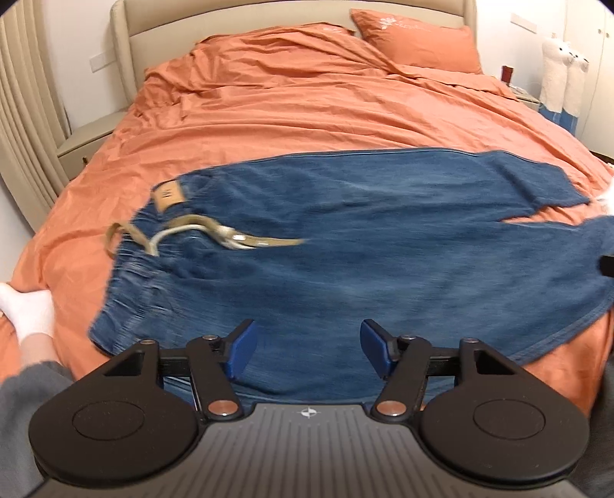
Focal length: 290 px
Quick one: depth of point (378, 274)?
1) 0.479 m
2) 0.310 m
2
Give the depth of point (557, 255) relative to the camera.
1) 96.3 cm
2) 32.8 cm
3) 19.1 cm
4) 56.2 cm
2
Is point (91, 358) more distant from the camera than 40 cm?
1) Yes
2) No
2
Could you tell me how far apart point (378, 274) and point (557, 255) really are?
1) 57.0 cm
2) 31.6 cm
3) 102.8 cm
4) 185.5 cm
2
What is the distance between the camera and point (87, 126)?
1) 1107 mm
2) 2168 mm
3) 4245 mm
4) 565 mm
1
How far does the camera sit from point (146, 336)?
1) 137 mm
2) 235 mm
2
